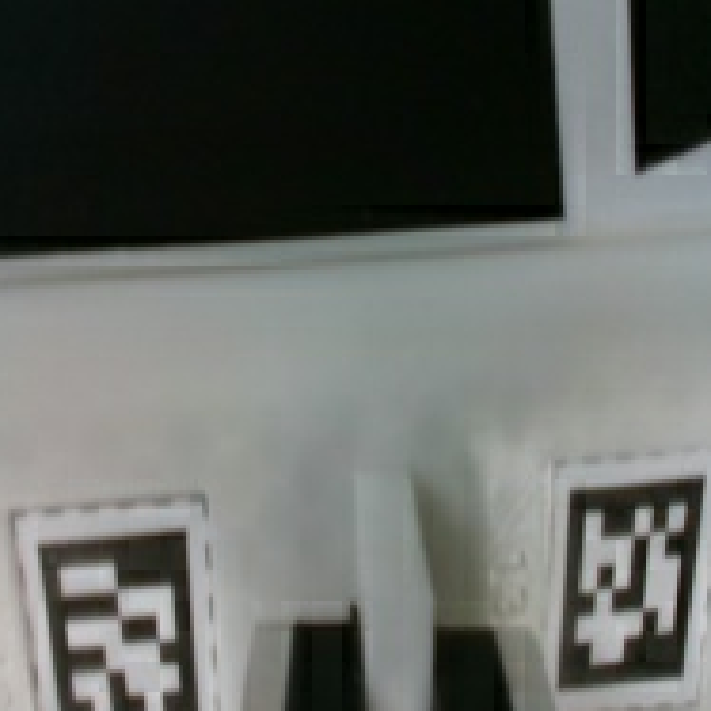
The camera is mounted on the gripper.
more distant: pixel (344, 568) or pixel (241, 77) ... Pixel (344, 568)
pixel (222, 47) depth from viewpoint ... 3.4 in
pixel (237, 100) distance from viewpoint ... 3.4 in
